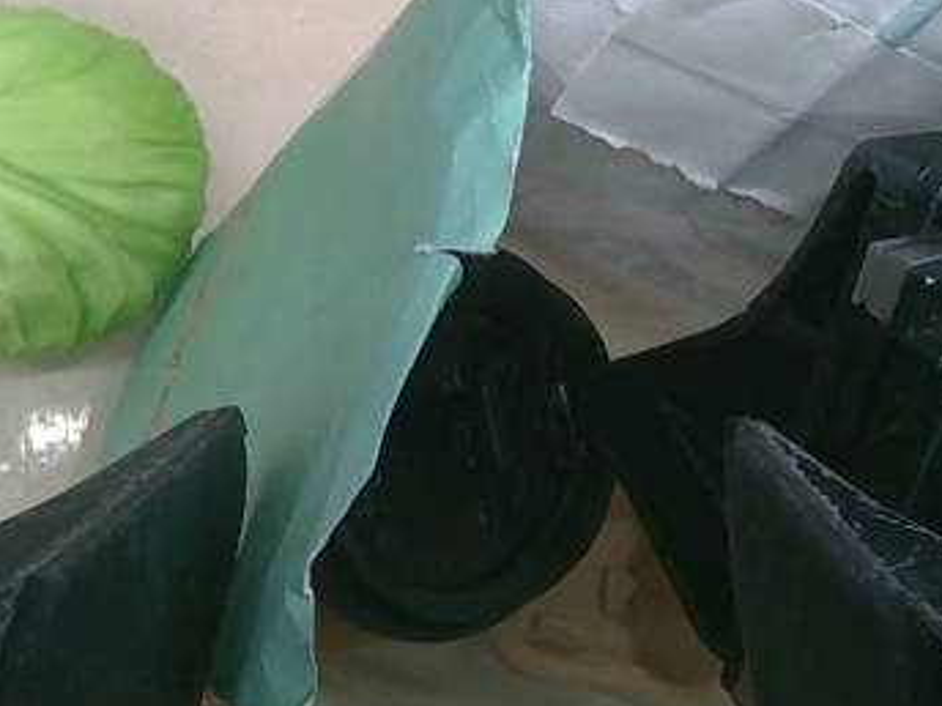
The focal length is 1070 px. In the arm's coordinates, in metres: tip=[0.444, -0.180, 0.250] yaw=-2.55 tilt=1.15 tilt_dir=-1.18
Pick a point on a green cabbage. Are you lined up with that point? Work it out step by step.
Green cabbage: at (17, 173)
Going straight down, the gripper lands at: (205, 504)
Error right in the picture: about -0.066 m
Error up in the picture: about 0.076 m
Picture right, in the arm's axes = (cos(yaw), sin(yaw)) = (cos(-2.55), sin(-2.55)) = (-0.830, -0.558)
Picture up, in the arm's axes = (-sin(yaw), cos(yaw)) = (0.558, -0.830)
Move = error right * picture right + error up * picture up = -0.066 * (-0.830, -0.558) + 0.076 * (0.558, -0.830) = (0.097, -0.026) m
Goal = tip + move = (0.444, -0.180) + (0.097, -0.026) = (0.541, -0.206) m
Length of the move = sqrt(0.097^2 + (-0.026)^2) = 0.100 m
Lined up (within 0.02 m)? 0.100 >= 0.02, so no
